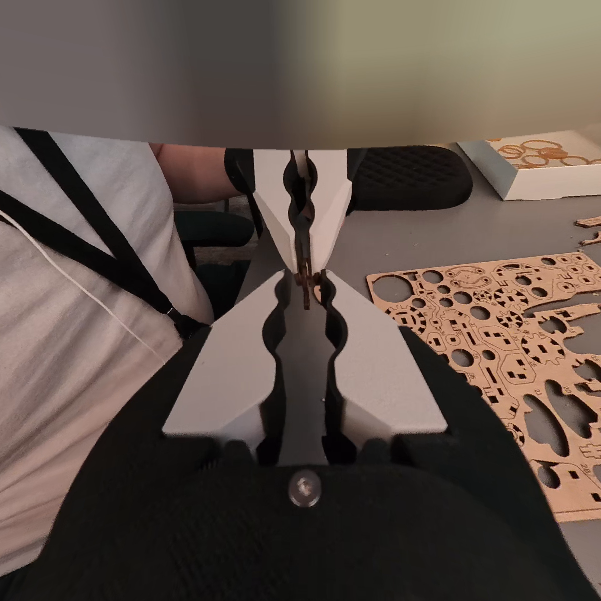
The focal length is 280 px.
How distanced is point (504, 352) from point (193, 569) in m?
0.197

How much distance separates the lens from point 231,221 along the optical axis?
500 millimetres

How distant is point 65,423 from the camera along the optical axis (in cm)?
18.6

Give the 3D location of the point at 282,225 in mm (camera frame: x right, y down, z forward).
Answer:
(-10, -43, 158)

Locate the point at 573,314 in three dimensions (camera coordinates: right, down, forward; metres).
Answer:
(0.188, 0.009, 0.183)

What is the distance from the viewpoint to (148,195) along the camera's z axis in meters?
0.237

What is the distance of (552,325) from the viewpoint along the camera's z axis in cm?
18.5

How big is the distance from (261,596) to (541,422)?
0.178 m

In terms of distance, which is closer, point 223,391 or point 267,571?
point 267,571

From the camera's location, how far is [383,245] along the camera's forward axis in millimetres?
257

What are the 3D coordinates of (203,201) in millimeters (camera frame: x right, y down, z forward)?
(-128, -134, 371)

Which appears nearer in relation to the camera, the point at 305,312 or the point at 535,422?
the point at 535,422

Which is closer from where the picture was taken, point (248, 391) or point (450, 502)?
point (450, 502)

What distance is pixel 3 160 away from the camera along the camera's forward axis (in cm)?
14.5

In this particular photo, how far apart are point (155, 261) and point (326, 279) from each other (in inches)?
7.35

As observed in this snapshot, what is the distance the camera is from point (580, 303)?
193mm

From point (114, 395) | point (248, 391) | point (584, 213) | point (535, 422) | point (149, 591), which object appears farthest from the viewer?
point (584, 213)

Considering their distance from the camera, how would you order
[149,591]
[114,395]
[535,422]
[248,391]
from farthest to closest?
[114,395]
[535,422]
[248,391]
[149,591]

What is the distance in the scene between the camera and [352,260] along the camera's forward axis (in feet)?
0.815

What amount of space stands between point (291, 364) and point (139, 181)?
0.192 m

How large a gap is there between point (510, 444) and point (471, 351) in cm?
13.3

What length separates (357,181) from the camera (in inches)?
11.69

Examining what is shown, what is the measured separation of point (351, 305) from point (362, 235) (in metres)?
0.185
